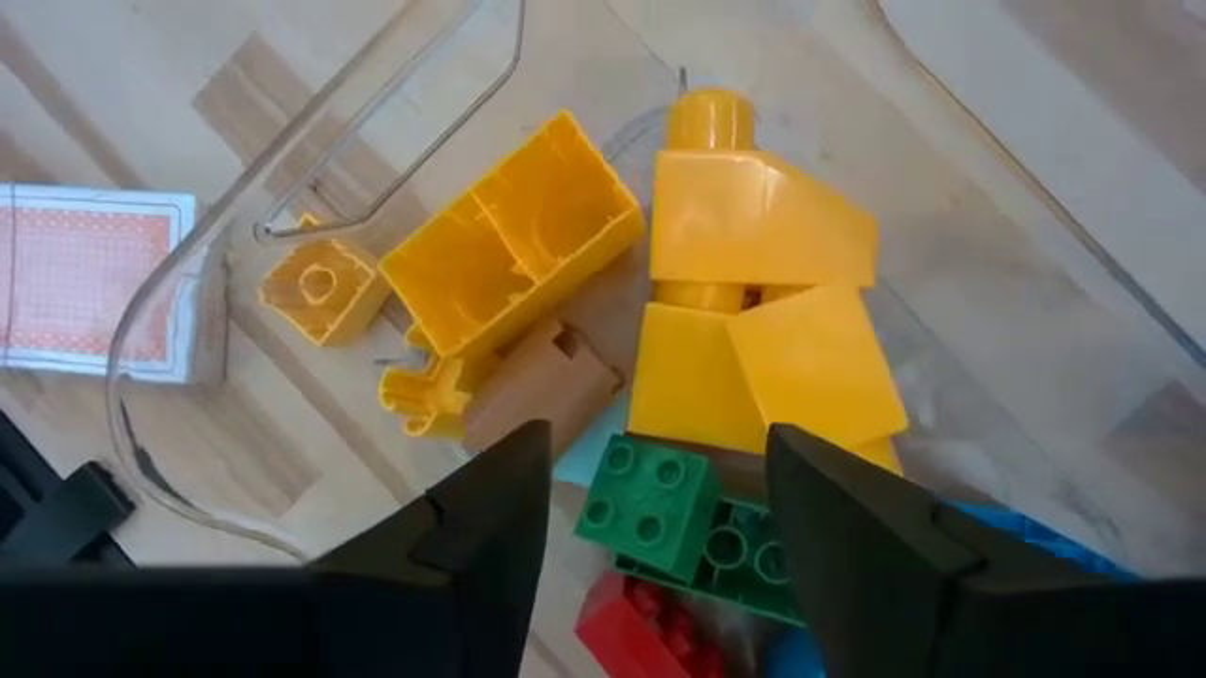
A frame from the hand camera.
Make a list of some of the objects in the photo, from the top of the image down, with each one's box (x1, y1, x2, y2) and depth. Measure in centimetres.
clear plastic container: [73, 0, 1206, 574], 19.9 cm
yellow toy brick: [379, 111, 644, 358], 17.7 cm
yellow toy brick: [650, 151, 878, 286], 17.3 cm
yellow toy brick: [258, 239, 388, 347], 20.5 cm
yellow toy brick: [727, 286, 908, 450], 16.6 cm
yellow toy brick: [627, 303, 765, 454], 17.5 cm
brown toy block: [464, 318, 622, 458], 18.5 cm
yellow toy brick: [379, 356, 497, 441], 19.4 cm
green toy brick: [575, 435, 720, 582], 17.7 cm
black plastic part: [0, 461, 134, 565], 23.2 cm
green toy brick: [614, 499, 805, 627], 18.5 cm
red toy brick: [575, 573, 724, 678], 18.1 cm

